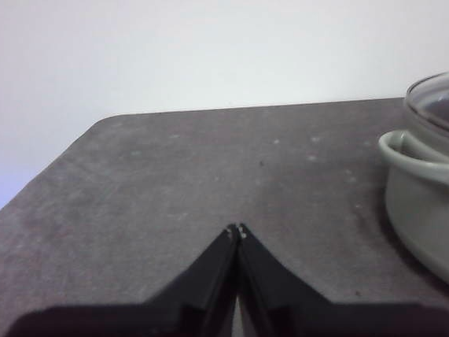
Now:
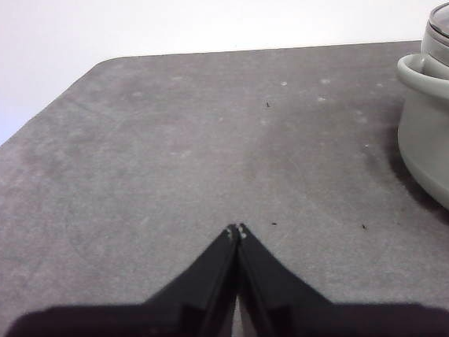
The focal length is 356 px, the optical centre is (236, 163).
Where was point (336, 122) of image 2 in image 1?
[327, 182]
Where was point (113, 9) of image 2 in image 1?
[114, 71]
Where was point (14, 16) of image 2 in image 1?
[18, 78]
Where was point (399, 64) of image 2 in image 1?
[380, 143]
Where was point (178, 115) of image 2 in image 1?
[176, 175]
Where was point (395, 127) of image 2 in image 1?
[382, 187]
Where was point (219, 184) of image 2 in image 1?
hidden
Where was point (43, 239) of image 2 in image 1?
hidden
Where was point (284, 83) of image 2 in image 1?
[276, 142]
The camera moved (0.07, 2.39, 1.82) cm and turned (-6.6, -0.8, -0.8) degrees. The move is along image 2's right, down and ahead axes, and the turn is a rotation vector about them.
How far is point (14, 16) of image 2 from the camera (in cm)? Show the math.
Same point in image 1: (18, 78)
Lens distortion: small
With the camera's turn undone = (18, 78) rotated by (6.6, 0.8, 0.8) degrees = (19, 31)
Disparity in y = 31 − 16 = 15 px
Pixels from centre = 31 − 163 = -132 px
Depth = (focal length × move down − pixels from centre × move ahead) ÷ disparity = (356 × 2.39 − (-132) × 1.82) ÷ 15 = (850.84 − (-240.24)) ÷ 15 = 1091.08 ÷ 15 = 72.7 cm
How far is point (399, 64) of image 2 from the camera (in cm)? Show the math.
Same point in image 1: (380, 143)
Lens distortion: small
With the camera's turn undone = (380, 143) rotated by (6.6, 0.8, 0.8) degrees = (388, 103)
Disparity in y = 103 − 64 = 39 px
Pixels from centre = 103 − 163 = -60 px
Depth = (focal length × move down − pixels from centre × move ahead) ÷ disparity = (356 × 2.39 − (-60) × 1.82) ÷ 39 = (850.84 − (-109.2)) ÷ 39 = 960.04 ÷ 39 = 24.6 cm
